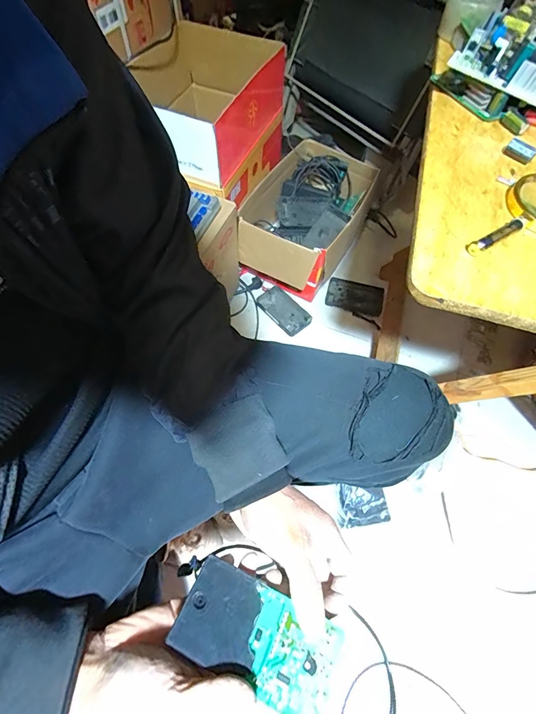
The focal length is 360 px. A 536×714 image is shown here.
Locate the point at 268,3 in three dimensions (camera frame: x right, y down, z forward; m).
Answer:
(0.001, -1.110, 1.119)

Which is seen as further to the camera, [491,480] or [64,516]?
[491,480]

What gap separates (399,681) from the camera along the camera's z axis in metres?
0.623

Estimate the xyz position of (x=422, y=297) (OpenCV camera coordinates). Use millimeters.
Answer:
(152, -59, 351)

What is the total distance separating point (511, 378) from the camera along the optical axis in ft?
1.905

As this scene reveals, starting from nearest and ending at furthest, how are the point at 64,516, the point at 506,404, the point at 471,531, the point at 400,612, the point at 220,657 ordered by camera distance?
1. the point at 220,657
2. the point at 64,516
3. the point at 400,612
4. the point at 471,531
5. the point at 506,404

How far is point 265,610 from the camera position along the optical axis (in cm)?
29.1

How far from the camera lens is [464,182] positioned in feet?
1.403

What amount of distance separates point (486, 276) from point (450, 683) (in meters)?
0.717

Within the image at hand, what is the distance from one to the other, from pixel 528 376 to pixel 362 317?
0.476 m

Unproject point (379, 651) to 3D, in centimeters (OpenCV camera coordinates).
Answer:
(20.1, 52.8, 63.9)

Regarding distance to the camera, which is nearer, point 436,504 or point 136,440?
point 136,440

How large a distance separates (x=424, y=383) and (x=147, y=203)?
0.327 metres

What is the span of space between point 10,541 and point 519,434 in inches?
38.80

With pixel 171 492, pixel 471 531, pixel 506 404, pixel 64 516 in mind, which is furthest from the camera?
pixel 506 404

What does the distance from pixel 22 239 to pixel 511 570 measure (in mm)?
948

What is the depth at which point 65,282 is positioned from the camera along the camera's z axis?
10.63 inches

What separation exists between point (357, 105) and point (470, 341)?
0.706 metres

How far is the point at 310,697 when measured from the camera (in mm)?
255

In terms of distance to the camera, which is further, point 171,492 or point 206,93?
point 206,93

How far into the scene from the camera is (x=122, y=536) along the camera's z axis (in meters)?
0.340

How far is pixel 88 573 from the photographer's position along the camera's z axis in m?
0.331

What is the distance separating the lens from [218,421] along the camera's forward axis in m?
0.317
